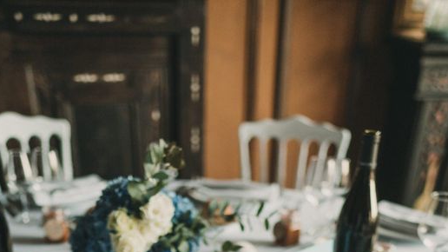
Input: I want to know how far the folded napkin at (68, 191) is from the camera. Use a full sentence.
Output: Looking through the camera, the folded napkin at (68, 191) is about 1.83 meters away.
